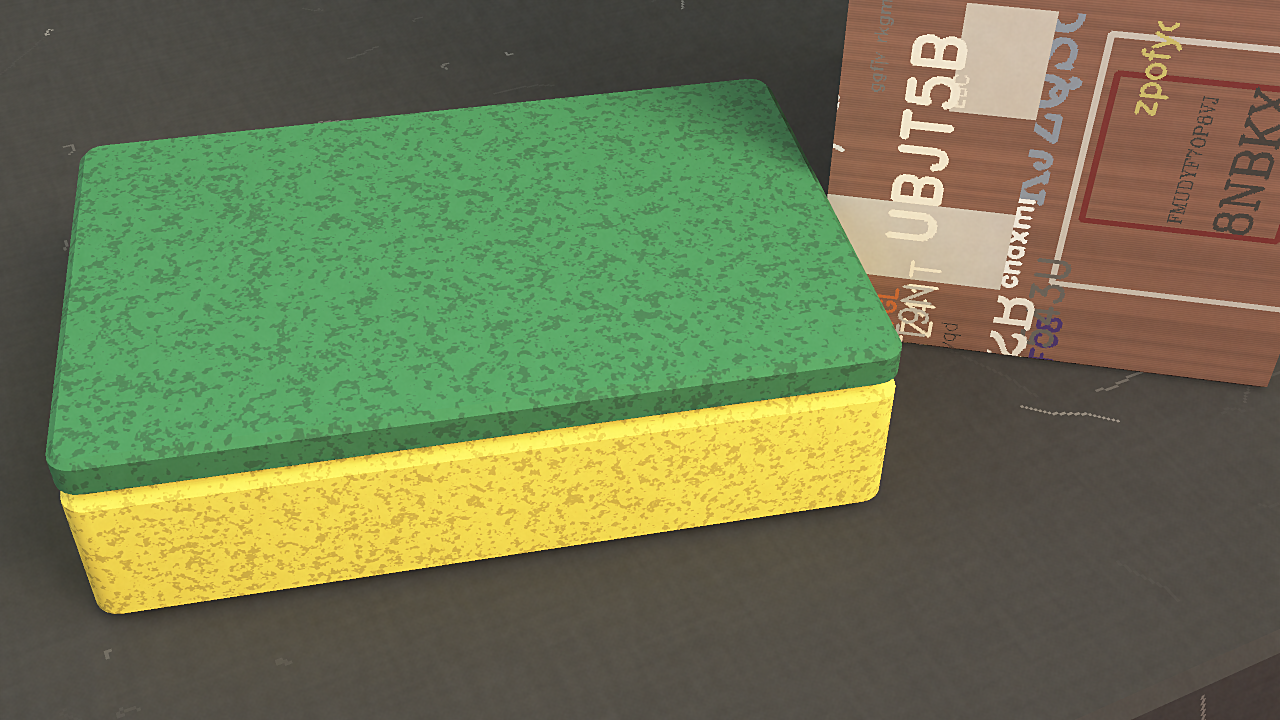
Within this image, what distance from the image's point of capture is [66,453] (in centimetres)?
17.6

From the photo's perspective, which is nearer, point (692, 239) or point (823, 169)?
point (692, 239)

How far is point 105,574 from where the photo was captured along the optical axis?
187 mm

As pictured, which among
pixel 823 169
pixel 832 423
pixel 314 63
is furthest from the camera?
pixel 314 63

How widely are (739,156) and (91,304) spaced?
92 mm

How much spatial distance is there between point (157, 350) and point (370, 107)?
107 millimetres

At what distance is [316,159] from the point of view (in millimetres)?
221

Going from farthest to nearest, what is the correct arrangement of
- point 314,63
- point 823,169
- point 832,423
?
1. point 314,63
2. point 823,169
3. point 832,423

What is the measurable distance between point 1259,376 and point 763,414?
0.084 metres

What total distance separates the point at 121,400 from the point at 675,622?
0.242 ft

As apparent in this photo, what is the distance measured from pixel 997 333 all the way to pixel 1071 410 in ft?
0.053

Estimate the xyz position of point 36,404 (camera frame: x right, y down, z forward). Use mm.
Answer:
(-89, 7, 224)

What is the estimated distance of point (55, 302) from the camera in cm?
24.1

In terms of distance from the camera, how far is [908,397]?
8.92 inches

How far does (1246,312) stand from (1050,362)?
2.9 centimetres

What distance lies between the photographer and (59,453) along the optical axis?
17.6 cm

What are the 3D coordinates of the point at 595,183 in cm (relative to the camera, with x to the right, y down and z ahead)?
(-0.6, -2.5, 21.7)

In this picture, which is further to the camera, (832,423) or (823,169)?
(823,169)

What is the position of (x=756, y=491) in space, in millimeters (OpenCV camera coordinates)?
(15, 17, 202)

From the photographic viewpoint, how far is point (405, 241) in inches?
8.13

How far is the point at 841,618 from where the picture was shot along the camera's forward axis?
0.195m

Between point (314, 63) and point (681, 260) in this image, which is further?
point (314, 63)

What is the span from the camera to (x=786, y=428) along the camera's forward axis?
195mm
